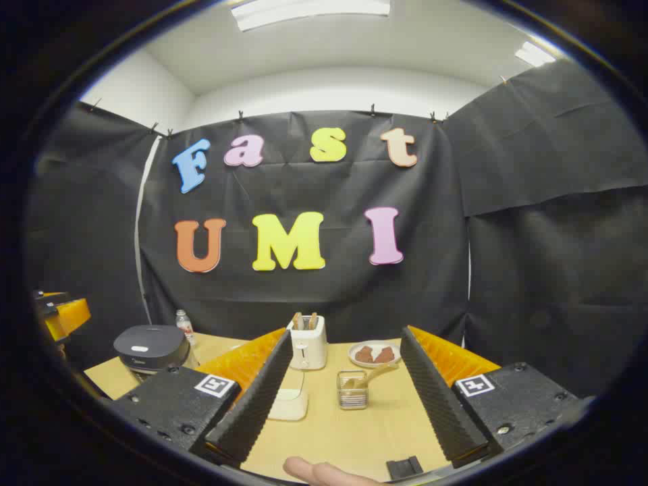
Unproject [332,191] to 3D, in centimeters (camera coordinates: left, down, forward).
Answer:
(-4.0, -29.5, 106.5)

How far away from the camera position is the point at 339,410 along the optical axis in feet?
1.292

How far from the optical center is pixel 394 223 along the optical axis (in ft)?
3.264

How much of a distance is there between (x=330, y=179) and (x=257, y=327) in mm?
915

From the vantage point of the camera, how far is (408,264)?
967mm

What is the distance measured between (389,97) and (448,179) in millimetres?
881

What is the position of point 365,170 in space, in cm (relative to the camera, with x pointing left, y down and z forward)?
(-21.1, -43.3, 106.4)

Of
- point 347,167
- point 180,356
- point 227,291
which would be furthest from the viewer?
point 347,167

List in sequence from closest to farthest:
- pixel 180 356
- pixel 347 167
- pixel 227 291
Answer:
pixel 180 356 < pixel 227 291 < pixel 347 167

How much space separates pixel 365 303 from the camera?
0.954 meters

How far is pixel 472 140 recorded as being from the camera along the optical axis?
0.857 meters

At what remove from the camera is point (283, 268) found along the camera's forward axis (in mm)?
999

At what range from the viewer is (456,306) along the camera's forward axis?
3.017 feet

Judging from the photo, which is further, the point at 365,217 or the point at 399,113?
the point at 399,113

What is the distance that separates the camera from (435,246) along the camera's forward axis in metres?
0.968

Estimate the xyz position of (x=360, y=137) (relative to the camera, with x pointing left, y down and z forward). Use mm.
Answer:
(-196, -700, 1113)

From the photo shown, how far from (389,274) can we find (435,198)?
0.512m

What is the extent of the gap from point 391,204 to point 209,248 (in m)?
0.930

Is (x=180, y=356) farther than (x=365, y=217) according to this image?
No

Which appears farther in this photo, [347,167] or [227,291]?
[347,167]

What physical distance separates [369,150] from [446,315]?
1087 mm

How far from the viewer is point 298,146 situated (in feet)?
3.608

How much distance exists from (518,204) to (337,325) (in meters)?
1.045
